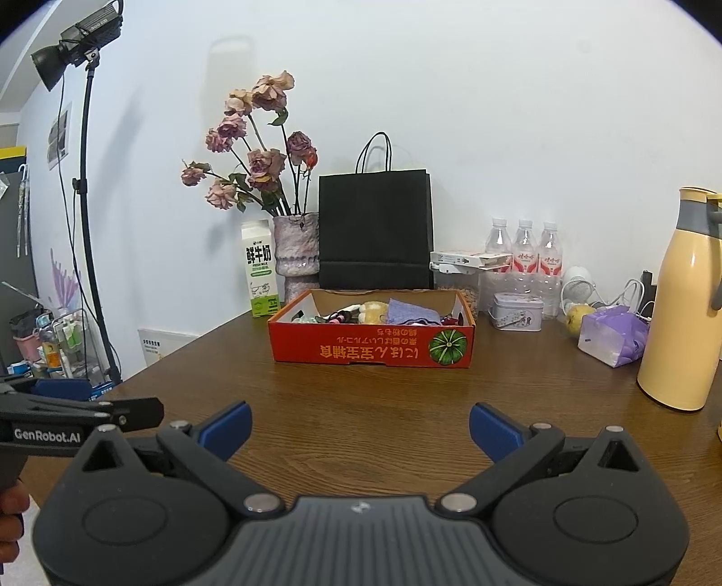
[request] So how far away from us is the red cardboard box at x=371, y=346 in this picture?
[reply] about 0.514m
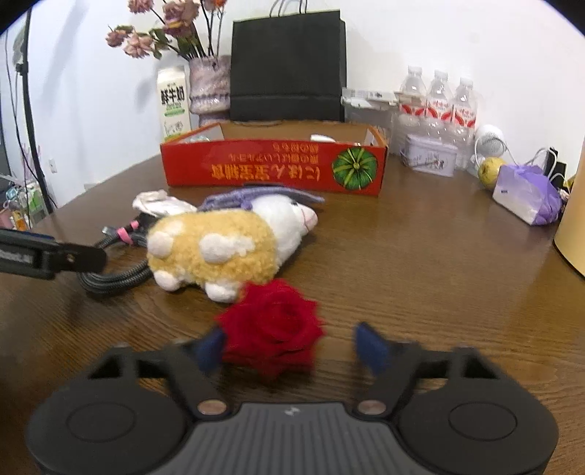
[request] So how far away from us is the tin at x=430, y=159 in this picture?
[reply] about 0.454m
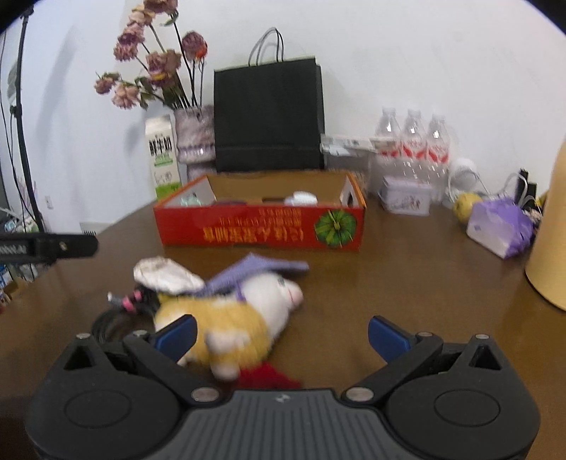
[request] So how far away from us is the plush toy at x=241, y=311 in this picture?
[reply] about 0.190m
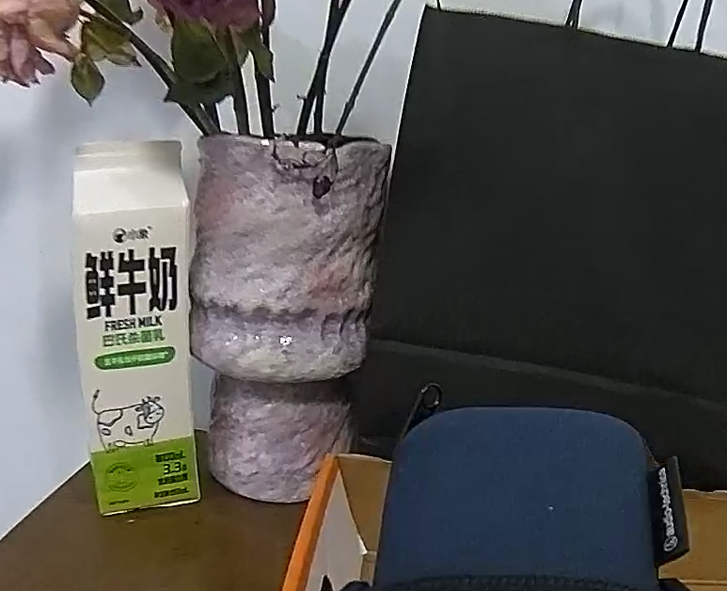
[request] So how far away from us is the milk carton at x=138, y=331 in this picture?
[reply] about 0.417m
